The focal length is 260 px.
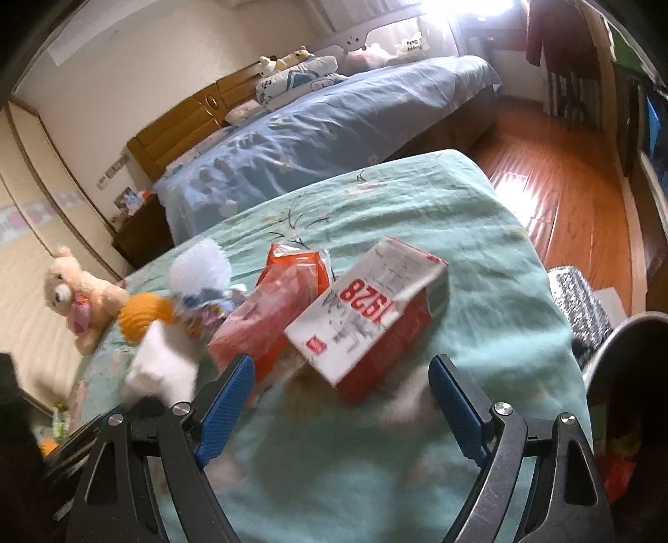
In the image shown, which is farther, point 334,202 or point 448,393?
point 334,202

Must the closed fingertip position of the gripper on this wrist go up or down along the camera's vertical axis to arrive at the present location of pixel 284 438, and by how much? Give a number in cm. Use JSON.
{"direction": "down", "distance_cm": 5.0}

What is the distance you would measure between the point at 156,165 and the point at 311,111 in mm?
2027

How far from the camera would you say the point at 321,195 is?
283 mm

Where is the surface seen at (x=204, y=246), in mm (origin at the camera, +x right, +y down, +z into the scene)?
(-129, -39, 221)

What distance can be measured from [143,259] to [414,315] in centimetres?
235.1

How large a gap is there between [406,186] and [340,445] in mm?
223

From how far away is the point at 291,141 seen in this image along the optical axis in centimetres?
49.2

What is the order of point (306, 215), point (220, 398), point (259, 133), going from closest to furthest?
point (220, 398), point (306, 215), point (259, 133)

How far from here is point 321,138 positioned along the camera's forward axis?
51.7cm

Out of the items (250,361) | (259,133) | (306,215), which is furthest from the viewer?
(259,133)

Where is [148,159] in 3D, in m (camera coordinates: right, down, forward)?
(-1.681, -1.127, 1.594)

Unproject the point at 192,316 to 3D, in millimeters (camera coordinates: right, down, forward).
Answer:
(-107, 21, 166)

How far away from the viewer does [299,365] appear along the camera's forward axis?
155 millimetres

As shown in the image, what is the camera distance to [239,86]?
5.992ft

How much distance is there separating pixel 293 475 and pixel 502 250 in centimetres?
18.7

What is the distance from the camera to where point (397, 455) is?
0.10 metres

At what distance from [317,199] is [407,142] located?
60.0 cm

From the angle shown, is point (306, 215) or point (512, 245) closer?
point (512, 245)

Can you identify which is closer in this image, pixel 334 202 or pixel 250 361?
pixel 250 361

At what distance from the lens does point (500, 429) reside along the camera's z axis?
0.06 m

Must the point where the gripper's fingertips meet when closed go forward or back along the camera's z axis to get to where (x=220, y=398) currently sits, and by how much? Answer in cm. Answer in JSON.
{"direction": "back", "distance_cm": 4.8}

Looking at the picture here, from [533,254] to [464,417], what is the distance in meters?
0.13

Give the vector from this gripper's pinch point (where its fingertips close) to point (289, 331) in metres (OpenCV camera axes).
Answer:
(-0.027, -0.013, 0.004)

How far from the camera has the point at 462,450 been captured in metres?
0.07

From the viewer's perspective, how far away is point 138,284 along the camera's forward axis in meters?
0.40

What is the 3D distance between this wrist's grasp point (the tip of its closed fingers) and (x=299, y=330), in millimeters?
26
